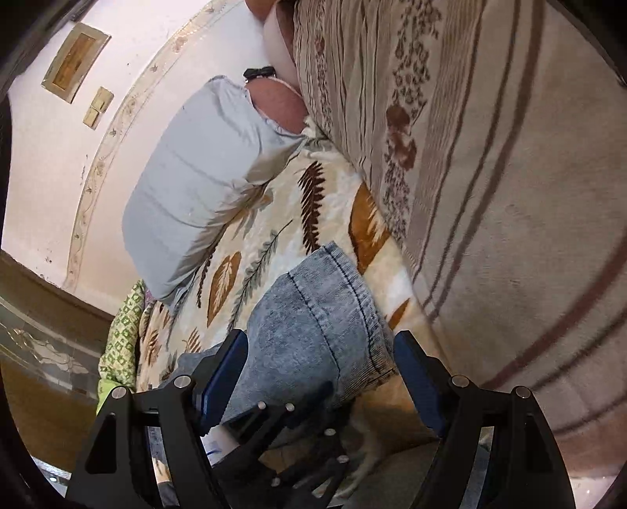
<question>how far away is the pale blue pillow seen at (196, 184) from the camera in this shot</question>
<answer>54.0cm</answer>
<question>Say how far the green patterned cloth seen at (122, 337) is from the surface at (185, 95).</question>
<answer>99.8cm</answer>
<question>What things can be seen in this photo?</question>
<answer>There is a pale pillow, a leaf-print sheet, a striped blanket, a piece of blue cloth, a green patterned cloth, a wall with switch plates, and a black gripper.</answer>
<question>How far does the green patterned cloth seen at (122, 337) lie from the point of view of this shot?</question>
<answer>73.1cm</answer>
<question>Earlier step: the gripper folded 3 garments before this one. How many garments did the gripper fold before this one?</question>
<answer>The gripper folded 3 garments before this one.</answer>
<question>what is distance of the thick striped beige quilt seen at (490, 196) to the camera</question>
<answer>9.1cm</answer>
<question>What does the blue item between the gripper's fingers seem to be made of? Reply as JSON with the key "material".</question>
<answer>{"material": "denim"}</answer>
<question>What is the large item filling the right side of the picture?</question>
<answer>It is a beige blanket or quilt with brown stripes and a floral pattern.</answer>
